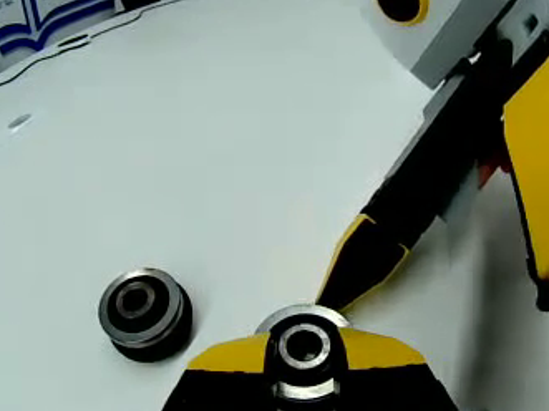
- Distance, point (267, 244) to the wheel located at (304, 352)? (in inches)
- About 3.0 inches
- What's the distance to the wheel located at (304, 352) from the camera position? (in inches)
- About 4.9 inches
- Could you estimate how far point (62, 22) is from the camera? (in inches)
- About 70.5 inches
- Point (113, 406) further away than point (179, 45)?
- No
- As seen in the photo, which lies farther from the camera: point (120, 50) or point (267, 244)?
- Point (120, 50)
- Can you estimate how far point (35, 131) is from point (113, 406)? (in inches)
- About 14.1 inches
